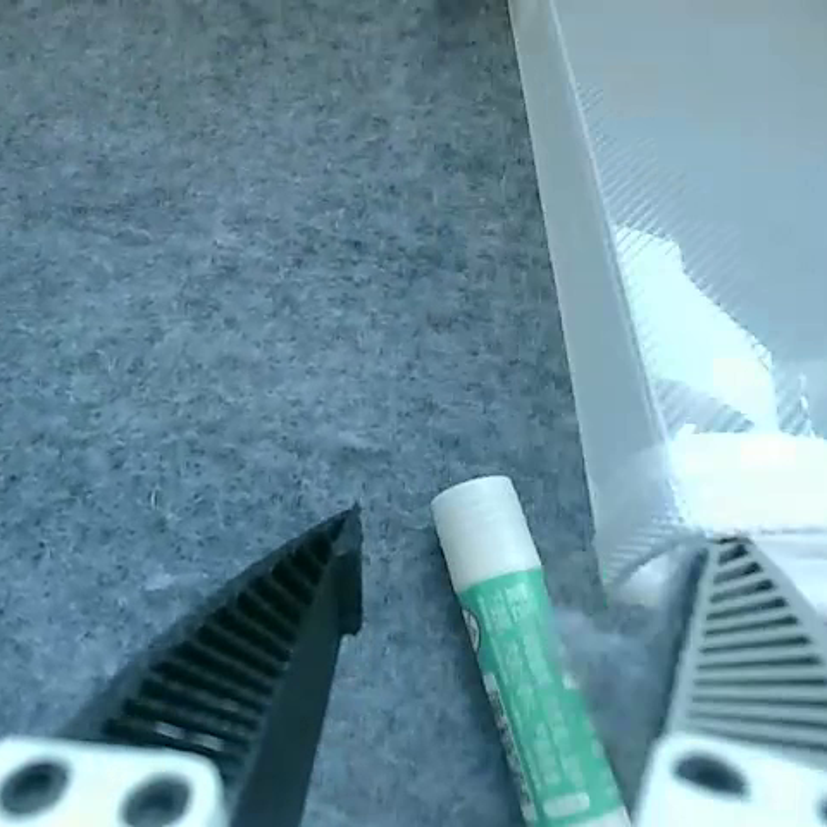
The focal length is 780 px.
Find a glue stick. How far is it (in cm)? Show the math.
Pixel: (516, 681)
Edges: (481, 675), (563, 647)
Apparent span = sqrt((563 - 481)^2 + (675 - 647)^2) = 87 px
Real span ≈ 1.9 cm
Distance from the camera = focal length * real span / apparent span = 780 * 1.9 / 87 = 17.0 cm
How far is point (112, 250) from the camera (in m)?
0.224
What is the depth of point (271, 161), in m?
0.234
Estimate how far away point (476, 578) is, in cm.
17.3
